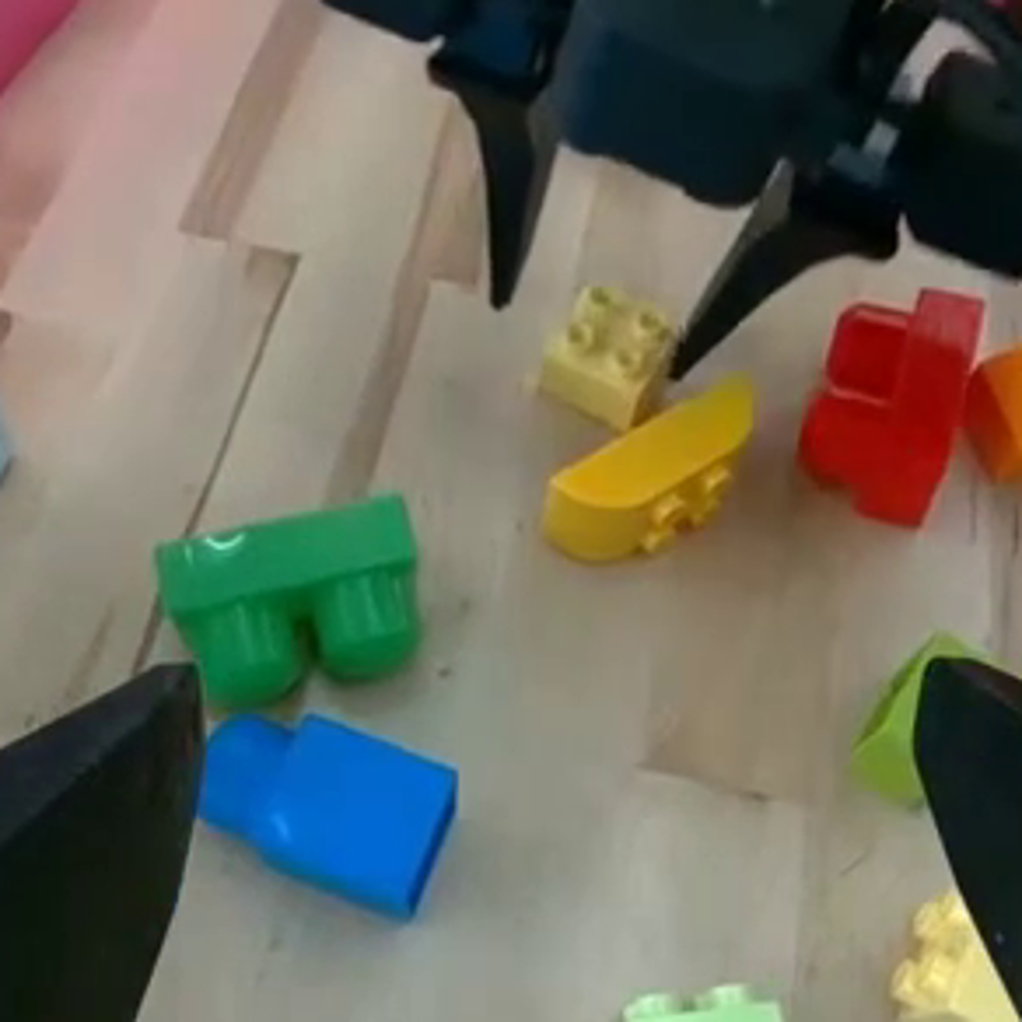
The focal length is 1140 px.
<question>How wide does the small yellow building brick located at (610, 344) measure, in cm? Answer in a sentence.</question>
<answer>Width-wise, the small yellow building brick located at (610, 344) comes in at 3.2 centimetres.</answer>
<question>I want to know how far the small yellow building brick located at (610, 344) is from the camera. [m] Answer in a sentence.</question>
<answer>In camera coordinates, the small yellow building brick located at (610, 344) has a depth of 0.330 metres.</answer>
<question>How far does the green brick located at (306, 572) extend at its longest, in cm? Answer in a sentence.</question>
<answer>The physical length of the green brick located at (306, 572) comes to roughly 5.9 centimetres.</answer>
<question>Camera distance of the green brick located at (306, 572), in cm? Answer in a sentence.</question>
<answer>From where the picture was taken, the green brick located at (306, 572) is about 27.9 centimetres away.</answer>
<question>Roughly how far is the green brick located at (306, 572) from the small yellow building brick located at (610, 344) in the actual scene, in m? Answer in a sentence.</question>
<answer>The distance from the green brick located at (306, 572) to the small yellow building brick located at (610, 344) is 0.115 metres.</answer>
